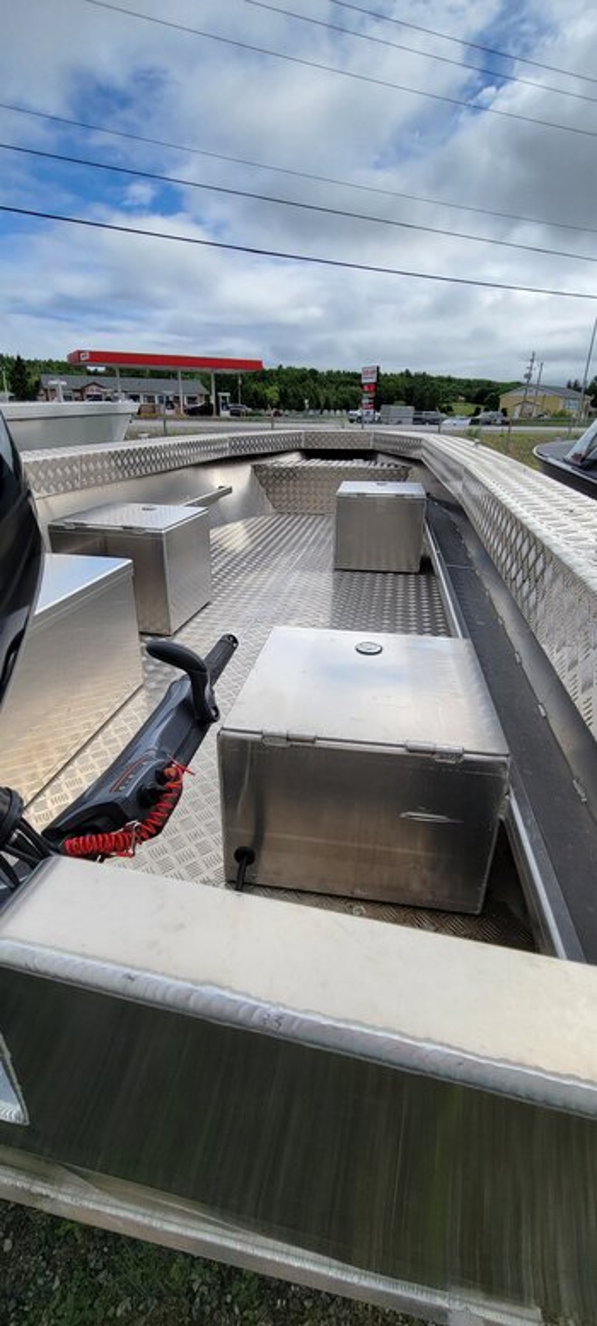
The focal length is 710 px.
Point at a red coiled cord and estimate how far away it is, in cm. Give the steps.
Pixel: (135, 830)
Edges: (67, 855), (191, 772)
Apparent size = √((191 - 67)² + (855 - 772)²) = 149 px
True size ≈ 25.1 cm
Depth = focal length × true size / apparent size = 710 × 25.1 / 149 = 119.6 cm
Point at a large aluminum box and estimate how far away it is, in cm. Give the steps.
Pixel: (365, 770)
Edges: (236, 705), (495, 831)
Apparent size = √((495 - 236)² + (831 - 705)²) = 288 px
True size ≈ 62.8 cm
Depth = focal length × true size / apparent size = 710 × 62.8 / 288 = 154.8 cm
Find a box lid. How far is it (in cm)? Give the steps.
Pixel: (369, 692)
Edges: (246, 681), (492, 702)
Apparent size = √((492 - 246)² + (702 - 681)²) = 247 px
True size ≈ 56.5 cm
Depth = focal length × true size / apparent size = 710 × 56.5 / 247 = 162.4 cm
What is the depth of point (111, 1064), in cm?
92.4
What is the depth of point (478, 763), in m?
1.434
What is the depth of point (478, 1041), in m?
0.821
